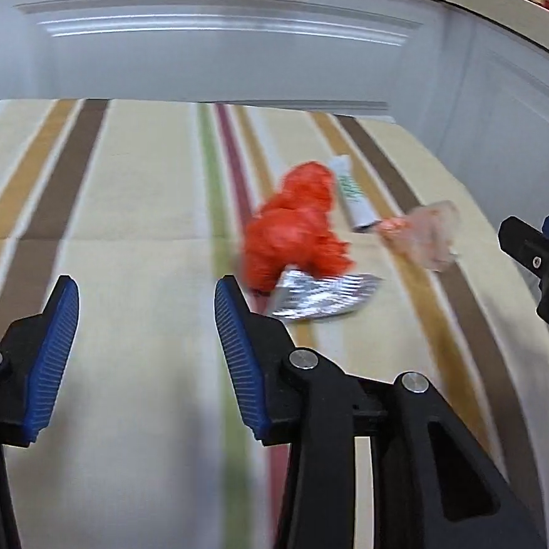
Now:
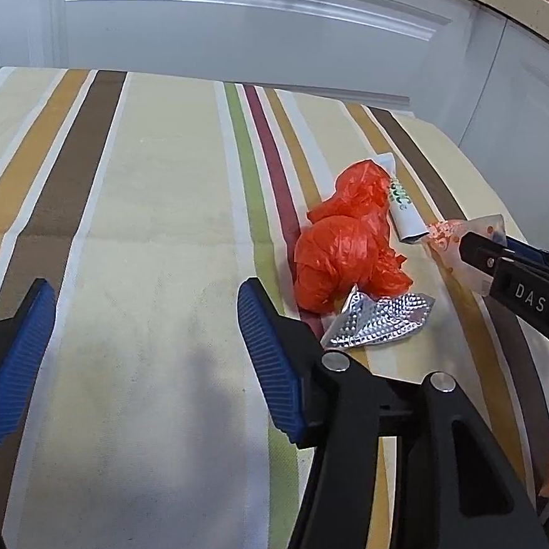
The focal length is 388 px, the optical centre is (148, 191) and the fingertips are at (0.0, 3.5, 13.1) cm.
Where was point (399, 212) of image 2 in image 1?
[352, 205]
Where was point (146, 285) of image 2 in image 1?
[119, 277]
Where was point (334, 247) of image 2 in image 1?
[271, 233]
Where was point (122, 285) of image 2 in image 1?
[100, 275]
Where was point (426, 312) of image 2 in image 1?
[372, 289]
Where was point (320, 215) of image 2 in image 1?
[265, 209]
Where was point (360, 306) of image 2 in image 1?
[299, 283]
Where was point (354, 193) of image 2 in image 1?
[296, 189]
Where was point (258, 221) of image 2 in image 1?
[218, 219]
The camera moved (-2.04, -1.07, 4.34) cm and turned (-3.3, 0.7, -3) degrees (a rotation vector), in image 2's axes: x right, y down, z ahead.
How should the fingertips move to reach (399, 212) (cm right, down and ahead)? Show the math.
In image 1: (352, 205)
Lens distortion: too large to triangulate
Depth by eye ≈ 22.0 cm
Right of the camera ≈ 16.9 cm
Down from the camera ≈ 1.4 cm
Offset = (right, down, depth) - fingertips = (16.9, 1.4, 22.0) - (0.0, 3.5, 13.1) = (16.9, -2.1, 8.9) cm
Between the fingers? no
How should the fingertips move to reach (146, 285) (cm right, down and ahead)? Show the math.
In image 1: (119, 277)
Lens distortion: small
Without the rotation = (119, 277) rotated by (3.3, -0.7, 3) degrees = (111, 252)
Disparity in x = 111 - 146 = -35 px
Pixels from centre = 111 - 148 = -37 px
Depth = (focal length × move right - pixels from centre × move ahead) / disparity = (388 × (-2.04) - (-37) × 4.34) / (-35) = (-791.52 - (-160.58)) / (-35) = -630.94 / (-35) = 18.0 cm
Right of the camera = (x - centre x) × depth / focal length = (146 - 148) × 18.0 / 388 = -0.1 cm
Down from the camera = (y - centre y) × depth / focal length = (285 - 191) × 18.0 / 388 = 4.4 cm
Offset = (right, down, depth) - fingertips = (-0.1, 4.4, 18.0) - (0.0, 3.5, 13.1) = (-0.1, 0.9, 4.9) cm
Between the fingers? no
